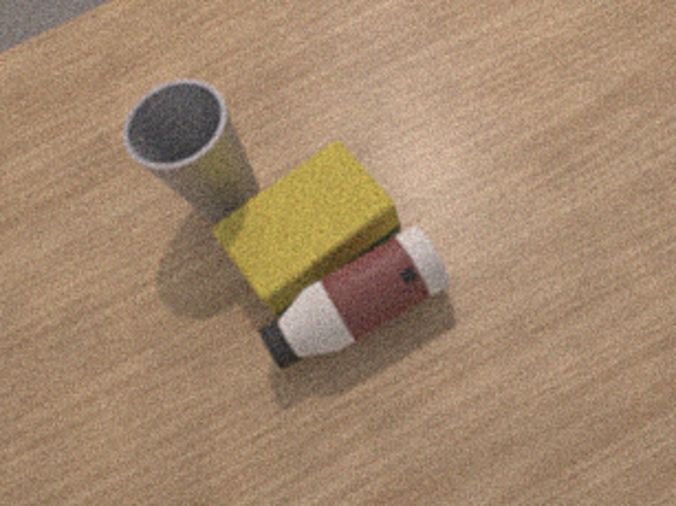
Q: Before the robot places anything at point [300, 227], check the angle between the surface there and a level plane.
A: 0 degrees.
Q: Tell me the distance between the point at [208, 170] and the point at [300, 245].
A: 73 mm.
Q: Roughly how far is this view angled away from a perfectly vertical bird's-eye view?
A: 29 degrees.
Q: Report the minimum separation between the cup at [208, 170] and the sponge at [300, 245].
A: 11 mm.
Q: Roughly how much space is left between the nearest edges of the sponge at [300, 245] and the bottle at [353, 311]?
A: 8 mm.
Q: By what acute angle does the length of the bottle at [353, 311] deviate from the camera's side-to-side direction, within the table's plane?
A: 28 degrees.
